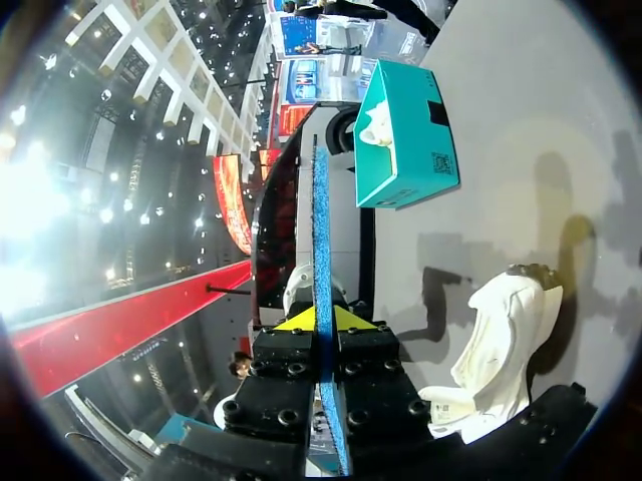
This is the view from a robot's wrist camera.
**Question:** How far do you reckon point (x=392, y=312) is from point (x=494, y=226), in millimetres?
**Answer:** That's roughly 548 mm.

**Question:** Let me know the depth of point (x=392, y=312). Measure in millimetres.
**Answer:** It's roughly 713 mm from the lens.

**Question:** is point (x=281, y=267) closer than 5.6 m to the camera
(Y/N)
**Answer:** Y

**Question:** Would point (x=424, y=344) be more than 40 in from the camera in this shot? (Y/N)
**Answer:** N

